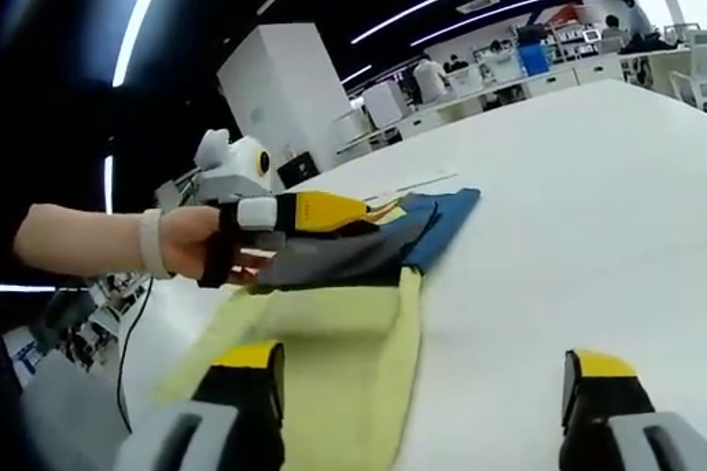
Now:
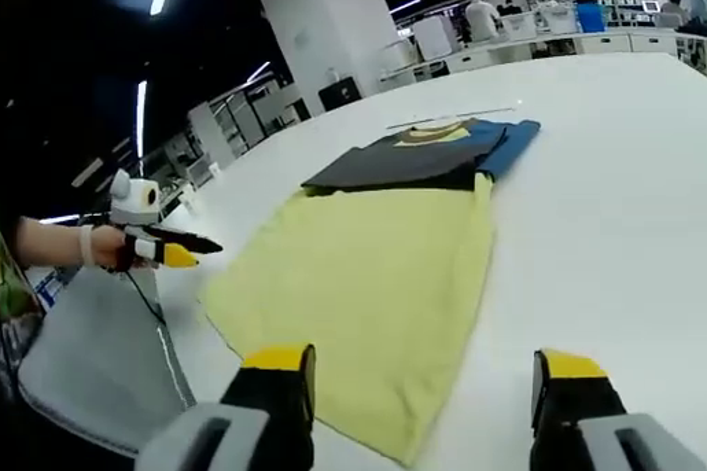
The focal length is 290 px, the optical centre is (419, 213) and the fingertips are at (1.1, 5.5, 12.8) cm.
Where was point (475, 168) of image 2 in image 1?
[401, 262]
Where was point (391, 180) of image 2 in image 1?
[324, 277]
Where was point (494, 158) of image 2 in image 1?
[423, 245]
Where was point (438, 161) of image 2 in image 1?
[368, 252]
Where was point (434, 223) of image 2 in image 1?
[362, 325]
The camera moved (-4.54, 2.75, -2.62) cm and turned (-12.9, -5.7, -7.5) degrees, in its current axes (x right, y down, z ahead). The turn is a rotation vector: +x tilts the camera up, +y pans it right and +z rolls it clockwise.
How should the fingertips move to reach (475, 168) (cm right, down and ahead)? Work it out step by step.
In image 1: (401, 262)
Lens distortion: small
Corrected for the turn = (401, 262) rotated by (12.9, 5.7, 7.5) degrees = (428, 195)
Disparity in x = 428 − 475 = -47 px
Pixels from centre = 428 − 419 = 9 px
Depth = (focal length × move right − pixels from centre × move ahead) / disparity = (290 × (-4.54) − 9 × (-2.62)) / (-47) = (-1316.6 − (-23.58)) / (-47) = -1293.02 / (-47) = 27.5 cm
Right of the camera ≈ 5.5 cm
Down from the camera ≈ -4.4 cm
Offset = (right, down, depth) − fingertips = (5.5, -4.4, 27.5) − (1.1, 5.5, 12.8) = (4.4, -9.9, 14.7) cm
Between the fingers? no
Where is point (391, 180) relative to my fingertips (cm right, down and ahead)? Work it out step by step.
In image 1: (324, 277)
Lens distortion: too large to triangulate
Depth by eye ≈ 33.8 cm
Right of the camera = (x − centre x) × depth / focal length = (391 − 419) × 33.8 / 290 = -3.3 cm
Down from the camera = (y − centre y) × depth / focal length = (180 − 213) × 33.8 / 290 = -3.8 cm
Offset = (right, down, depth) − fingertips = (-3.3, -3.8, 33.8) − (1.1, 5.5, 12.8) = (-4.4, -9.3, 21.0) cm
Between the fingers? no
